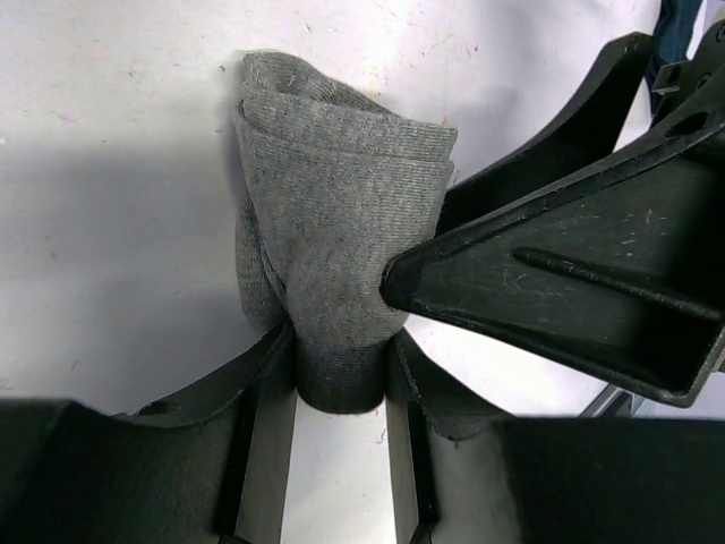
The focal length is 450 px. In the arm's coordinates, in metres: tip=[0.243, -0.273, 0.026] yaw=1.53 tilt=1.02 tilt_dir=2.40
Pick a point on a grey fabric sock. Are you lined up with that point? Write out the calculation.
Grey fabric sock: at (346, 176)
Where the gripper would land if lowered straight down: (307, 316)
Gap right in the picture ≈ -0.020 m (measured in the arm's xy plane; from this camera angle, the point appears right of the landing spot)
Gap up in the picture ≈ 0.048 m
Picture right, in the arm's axes = (cos(yaw), sin(yaw)) = (cos(1.53), sin(1.53)) = (0.041, 0.999)
Picture up, in the arm's axes = (-sin(yaw), cos(yaw)) = (-0.999, 0.041)
Move = gap right × picture right + gap up × picture up = -0.020 × (0.041, 0.999) + 0.048 × (-0.999, 0.041) = (-0.049, -0.018) m
Goal = tip + move = (0.243, -0.273) + (-0.049, -0.018) = (0.194, -0.291) m
Length of the move = √((-0.049)² + (-0.018)²) = 0.052 m
Lined up (within 0.02 m)? 0.052 ≥ 0.02, so no
